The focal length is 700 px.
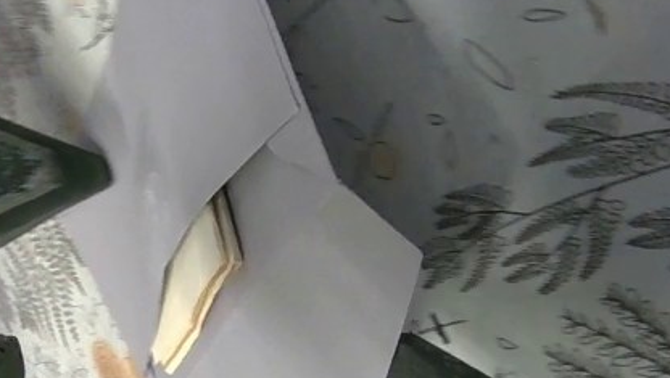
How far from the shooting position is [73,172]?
0.262 metres

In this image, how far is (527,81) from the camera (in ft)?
0.448

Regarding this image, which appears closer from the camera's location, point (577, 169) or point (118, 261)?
point (577, 169)

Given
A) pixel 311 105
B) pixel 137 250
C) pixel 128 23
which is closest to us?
pixel 311 105

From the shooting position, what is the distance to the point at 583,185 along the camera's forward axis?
0.134m

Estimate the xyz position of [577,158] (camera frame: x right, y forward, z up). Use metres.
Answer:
(0.042, 0.134, 0.005)

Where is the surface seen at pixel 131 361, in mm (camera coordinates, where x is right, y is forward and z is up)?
(-95, 311, -80)

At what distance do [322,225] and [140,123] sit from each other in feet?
0.339

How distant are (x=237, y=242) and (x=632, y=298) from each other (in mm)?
82

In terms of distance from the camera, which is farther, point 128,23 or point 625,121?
point 128,23

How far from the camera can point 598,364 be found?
0.142 meters

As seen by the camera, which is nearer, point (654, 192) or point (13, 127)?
point (654, 192)

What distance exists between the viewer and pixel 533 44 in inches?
5.27

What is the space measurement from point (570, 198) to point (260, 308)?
75mm

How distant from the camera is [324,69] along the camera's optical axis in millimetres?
171

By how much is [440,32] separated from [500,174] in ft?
0.099

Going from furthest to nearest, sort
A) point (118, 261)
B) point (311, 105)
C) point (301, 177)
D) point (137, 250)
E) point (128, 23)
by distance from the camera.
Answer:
1. point (118, 261)
2. point (137, 250)
3. point (128, 23)
4. point (311, 105)
5. point (301, 177)

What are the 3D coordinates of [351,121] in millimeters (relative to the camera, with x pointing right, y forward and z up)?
(3, 169, 16)

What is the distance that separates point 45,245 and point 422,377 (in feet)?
0.912

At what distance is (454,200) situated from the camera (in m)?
0.154

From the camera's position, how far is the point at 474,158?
148 millimetres

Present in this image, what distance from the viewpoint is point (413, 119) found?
0.513 feet
